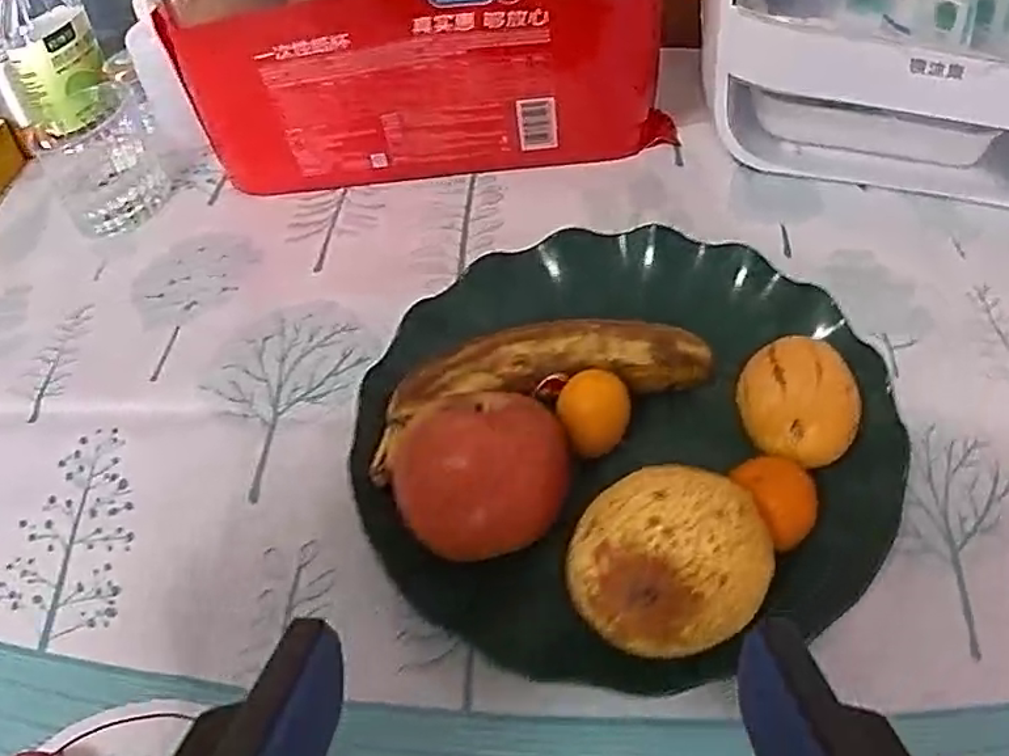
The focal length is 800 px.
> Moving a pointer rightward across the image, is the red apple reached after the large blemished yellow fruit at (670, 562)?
No.
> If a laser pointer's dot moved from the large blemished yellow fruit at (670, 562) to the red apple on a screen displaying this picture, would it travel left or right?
Left.
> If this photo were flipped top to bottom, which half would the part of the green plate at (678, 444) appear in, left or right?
Right.
